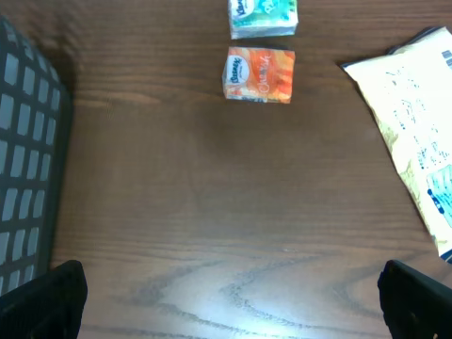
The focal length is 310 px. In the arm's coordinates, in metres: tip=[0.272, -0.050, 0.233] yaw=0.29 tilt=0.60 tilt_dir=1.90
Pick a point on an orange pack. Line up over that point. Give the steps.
Orange pack: pixel (259, 67)
Going straight down, the gripper lands at: (234, 232)
Offset right in the picture ≈ 0.028 m
Offset up in the picture ≈ 0.176 m
Picture right, in the arm's axes = (cos(yaw), sin(yaw)) = (cos(0.29), sin(0.29)) = (0.958, 0.286)
Picture up, in the arm's axes = (-sin(yaw), cos(yaw)) = (-0.286, 0.958)
Move = offset right × picture right + offset up × picture up = 0.028 × (0.958, 0.286) + 0.176 × (-0.286, 0.958) = (-0.024, 0.177) m
Target = tip + move = (0.272, -0.050) + (-0.024, 0.177) = (0.248, 0.127) m
Distance to move = √((-0.024)² + 0.177²) = 0.179 m
Lined up before moving (within 0.02 m)? 0.179 ≥ 0.02, so no
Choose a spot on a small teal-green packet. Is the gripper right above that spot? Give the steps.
Small teal-green packet: pixel (261, 18)
Going straight down, the gripper lands at: (234, 232)
Offset right in the picture ≈ 0.030 m
Offset up in the picture ≈ 0.232 m
Picture right, in the arm's axes = (cos(yaw), sin(yaw)) = (cos(0.29), sin(0.29)) = (0.958, 0.286)
Picture up, in the arm's axes = (-sin(yaw), cos(yaw)) = (-0.286, 0.958)
Move = offset right × picture right + offset up × picture up = 0.030 × (0.958, 0.286) + 0.232 × (-0.286, 0.958) = (-0.038, 0.231) m
Target = tip + move = (0.272, -0.050) + (-0.038, 0.231) = (0.234, 0.181) m
Distance to move = √((-0.038)² + 0.231²) = 0.234 m
Lined up (within 0.02 m)? 0.234 ≥ 0.02, so no
